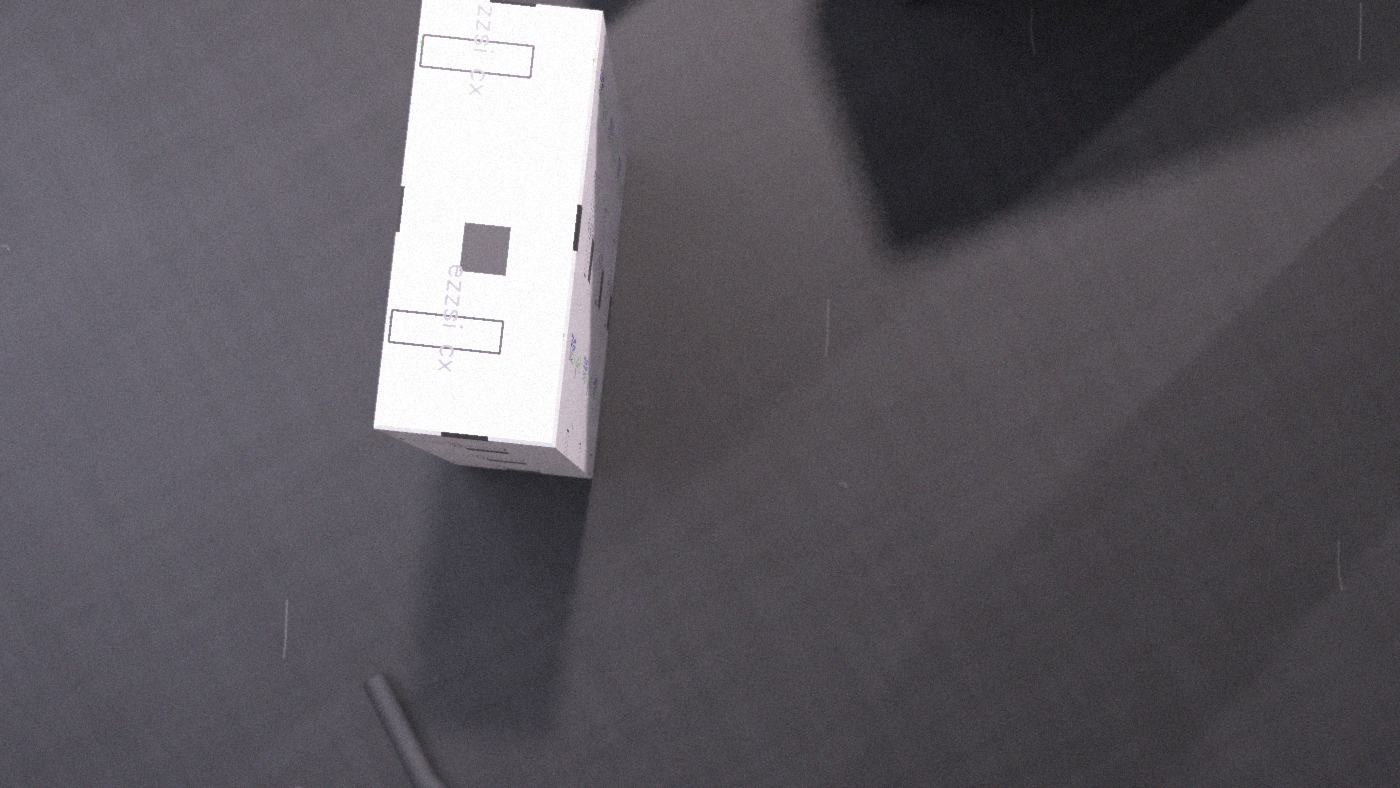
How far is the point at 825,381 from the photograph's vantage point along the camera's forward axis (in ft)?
2.172

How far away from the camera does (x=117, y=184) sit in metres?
0.666

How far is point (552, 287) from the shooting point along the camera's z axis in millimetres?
493

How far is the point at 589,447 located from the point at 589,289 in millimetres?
82

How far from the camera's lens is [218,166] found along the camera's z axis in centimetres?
66.6

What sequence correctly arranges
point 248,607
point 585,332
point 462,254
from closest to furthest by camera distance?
point 462,254 → point 585,332 → point 248,607

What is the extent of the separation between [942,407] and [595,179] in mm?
162

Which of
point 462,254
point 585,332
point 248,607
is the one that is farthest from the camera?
point 248,607

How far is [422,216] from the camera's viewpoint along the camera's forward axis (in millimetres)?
494

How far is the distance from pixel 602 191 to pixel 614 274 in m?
0.100

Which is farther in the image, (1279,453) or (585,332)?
(1279,453)

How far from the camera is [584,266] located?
1.727ft

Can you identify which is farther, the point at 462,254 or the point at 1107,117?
the point at 1107,117

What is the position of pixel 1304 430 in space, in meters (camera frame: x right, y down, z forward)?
(0.158, 0.010, 0.661)

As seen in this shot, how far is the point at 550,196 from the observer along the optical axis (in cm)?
49.5

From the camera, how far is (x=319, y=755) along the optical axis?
0.655 meters

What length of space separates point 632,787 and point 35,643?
0.160 metres

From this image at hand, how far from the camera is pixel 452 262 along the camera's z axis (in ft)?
1.620

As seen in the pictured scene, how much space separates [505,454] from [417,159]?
0.278 ft

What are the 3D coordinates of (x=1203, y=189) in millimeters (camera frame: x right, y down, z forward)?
(132, -54, 666)

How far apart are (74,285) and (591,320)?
0.166m

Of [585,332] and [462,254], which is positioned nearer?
[462,254]

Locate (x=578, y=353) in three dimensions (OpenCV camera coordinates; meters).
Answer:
(-0.026, -0.009, 0.538)
